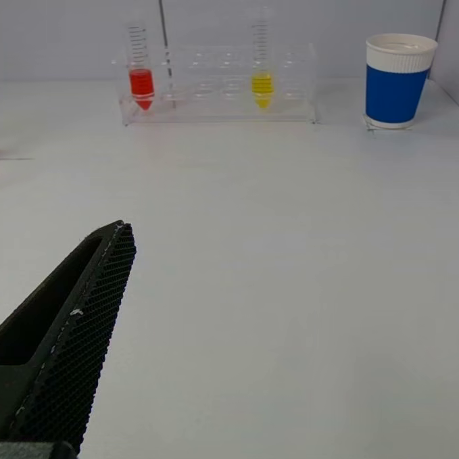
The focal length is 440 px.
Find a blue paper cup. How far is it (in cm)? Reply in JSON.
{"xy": [399, 53], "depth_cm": 45.4}
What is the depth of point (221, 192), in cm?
40.7
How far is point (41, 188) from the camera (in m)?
0.418
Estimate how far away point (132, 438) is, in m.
0.221
